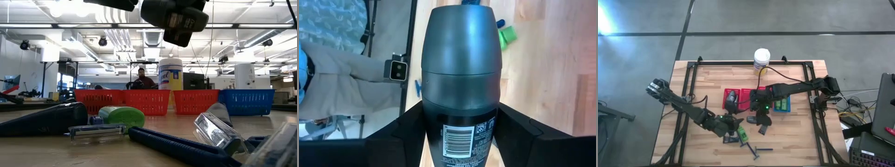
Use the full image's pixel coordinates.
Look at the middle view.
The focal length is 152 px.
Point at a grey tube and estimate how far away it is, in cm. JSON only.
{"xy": [461, 79], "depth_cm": 7.0}
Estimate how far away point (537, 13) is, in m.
0.228
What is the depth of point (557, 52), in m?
0.212
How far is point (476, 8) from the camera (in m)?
0.067
